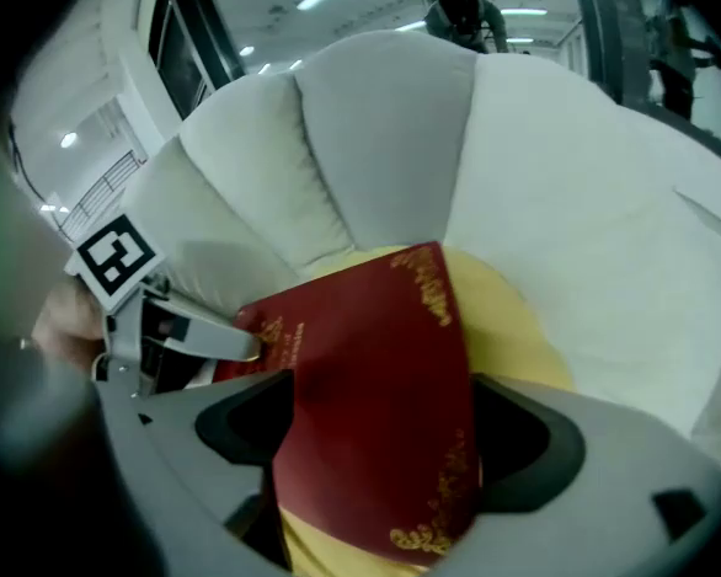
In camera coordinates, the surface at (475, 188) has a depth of 15 cm.
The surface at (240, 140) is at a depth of 19 cm.
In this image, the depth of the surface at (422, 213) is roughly 20 cm.
